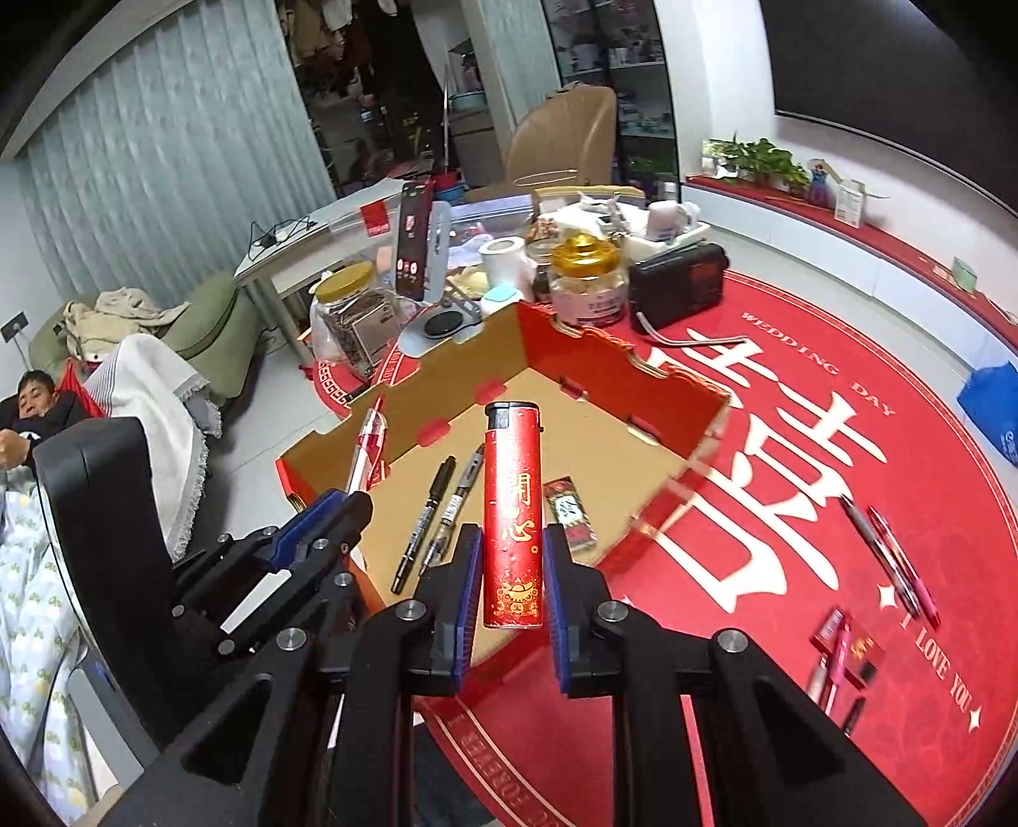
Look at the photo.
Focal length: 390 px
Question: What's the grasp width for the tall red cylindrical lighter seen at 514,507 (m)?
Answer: Close to 0.019 m.

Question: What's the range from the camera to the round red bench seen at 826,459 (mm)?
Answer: About 288 mm.

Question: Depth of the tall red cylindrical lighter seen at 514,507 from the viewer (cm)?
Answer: Somewhere near 12.4 cm.

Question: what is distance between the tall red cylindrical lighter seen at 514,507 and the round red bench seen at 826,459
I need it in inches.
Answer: Around 13.5 in.

